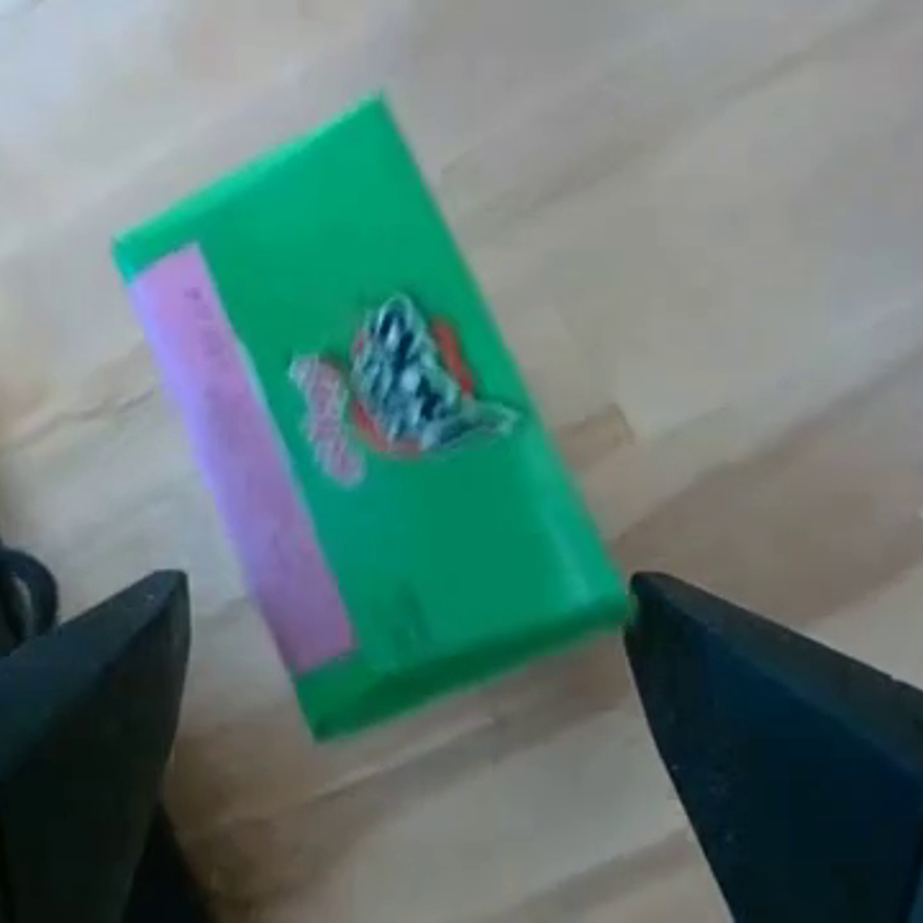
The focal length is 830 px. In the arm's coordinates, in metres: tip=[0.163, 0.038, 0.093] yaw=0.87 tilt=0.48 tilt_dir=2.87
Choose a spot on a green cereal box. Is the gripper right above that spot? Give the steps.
Green cereal box: pixel (365, 408)
Where the gripper would land: (421, 614)
Error right in the picture ≈ -0.007 m
Error up in the picture ≈ 0.027 m
Picture right, in the arm's axes = (cos(yaw), sin(yaw)) = (cos(0.87), sin(0.87)) = (0.645, 0.764)
Picture up, in the arm's axes = (-sin(yaw), cos(yaw)) = (-0.764, 0.645)
Move = error right × picture right + error up × picture up = -0.007 × (0.645, 0.764) + 0.027 × (-0.764, 0.645) = (-0.025, 0.012) m
New position = tip + move = (0.163, 0.038) + (-0.025, 0.012) = (0.138, 0.050) m
Distance to move = √((-0.025)² + 0.012²) = 0.028 m
Lined up (within 0.02 m)? 0.028 ≥ 0.02, so no
